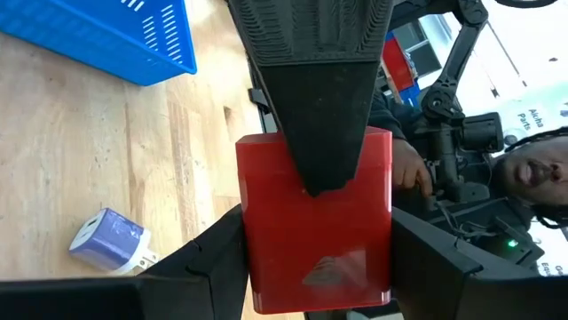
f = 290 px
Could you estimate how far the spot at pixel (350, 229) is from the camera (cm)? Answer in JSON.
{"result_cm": 8.8}
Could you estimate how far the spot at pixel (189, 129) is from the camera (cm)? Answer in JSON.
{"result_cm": 31.4}
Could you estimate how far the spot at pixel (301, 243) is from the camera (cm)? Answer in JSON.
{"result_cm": 8.8}
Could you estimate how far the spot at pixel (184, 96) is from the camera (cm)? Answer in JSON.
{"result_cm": 32.6}
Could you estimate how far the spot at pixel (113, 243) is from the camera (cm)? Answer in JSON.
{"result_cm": 17.5}
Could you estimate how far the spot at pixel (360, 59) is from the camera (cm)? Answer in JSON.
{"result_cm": 6.9}
